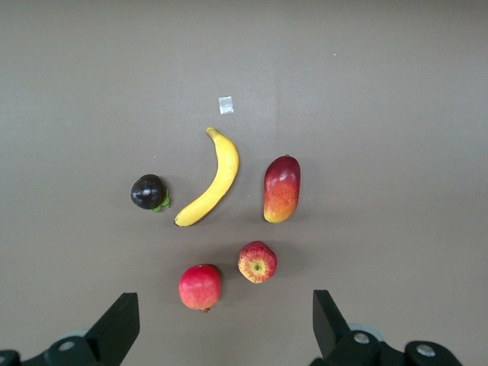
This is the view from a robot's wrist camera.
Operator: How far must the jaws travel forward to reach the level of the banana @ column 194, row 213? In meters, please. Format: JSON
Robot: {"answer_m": 0.366}
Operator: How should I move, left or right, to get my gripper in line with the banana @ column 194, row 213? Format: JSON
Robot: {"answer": "left"}
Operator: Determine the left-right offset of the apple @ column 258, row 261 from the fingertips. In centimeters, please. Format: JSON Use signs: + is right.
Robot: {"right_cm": 3.0}
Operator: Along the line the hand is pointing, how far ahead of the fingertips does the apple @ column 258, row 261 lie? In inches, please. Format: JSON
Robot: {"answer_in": 13.5}
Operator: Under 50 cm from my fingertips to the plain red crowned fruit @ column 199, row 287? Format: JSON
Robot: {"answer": true}
